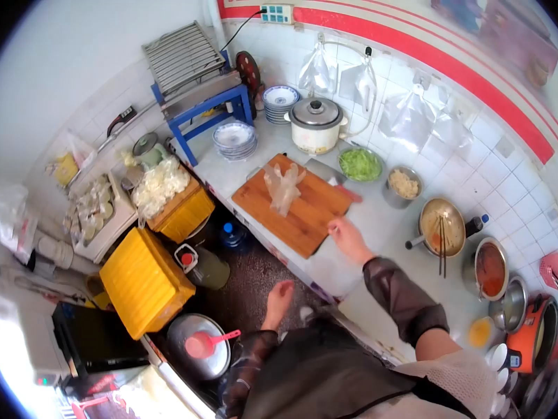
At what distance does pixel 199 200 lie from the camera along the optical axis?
104.4 centimetres

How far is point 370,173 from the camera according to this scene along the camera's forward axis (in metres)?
0.825

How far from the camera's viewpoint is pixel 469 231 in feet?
1.900

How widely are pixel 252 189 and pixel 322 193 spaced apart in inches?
10.86

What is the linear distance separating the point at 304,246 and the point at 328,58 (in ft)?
2.387

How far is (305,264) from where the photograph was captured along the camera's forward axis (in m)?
0.724

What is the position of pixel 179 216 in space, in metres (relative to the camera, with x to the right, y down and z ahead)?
(-0.502, 0.032, 0.995)

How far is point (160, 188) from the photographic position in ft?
3.064

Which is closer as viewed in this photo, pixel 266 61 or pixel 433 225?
pixel 433 225

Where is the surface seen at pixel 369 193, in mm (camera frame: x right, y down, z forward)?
(364, -67, 811)

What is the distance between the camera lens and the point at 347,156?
87.6cm

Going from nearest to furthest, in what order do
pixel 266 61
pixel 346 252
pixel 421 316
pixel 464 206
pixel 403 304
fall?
1. pixel 421 316
2. pixel 403 304
3. pixel 346 252
4. pixel 464 206
5. pixel 266 61

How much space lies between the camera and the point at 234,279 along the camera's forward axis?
1.449 meters

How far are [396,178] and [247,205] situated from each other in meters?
0.600

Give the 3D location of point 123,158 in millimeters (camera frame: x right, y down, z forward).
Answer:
(-838, -278, 902)

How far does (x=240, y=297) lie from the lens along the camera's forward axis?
1389 millimetres

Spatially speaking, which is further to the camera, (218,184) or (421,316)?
(218,184)

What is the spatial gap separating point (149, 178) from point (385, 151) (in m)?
1.120

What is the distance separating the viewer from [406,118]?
60.2cm

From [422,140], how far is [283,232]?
2.027 feet

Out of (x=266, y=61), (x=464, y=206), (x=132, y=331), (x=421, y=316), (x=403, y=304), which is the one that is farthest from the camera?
(x=266, y=61)

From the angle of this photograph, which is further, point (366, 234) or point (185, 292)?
point (185, 292)

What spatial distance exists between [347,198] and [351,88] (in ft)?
1.458
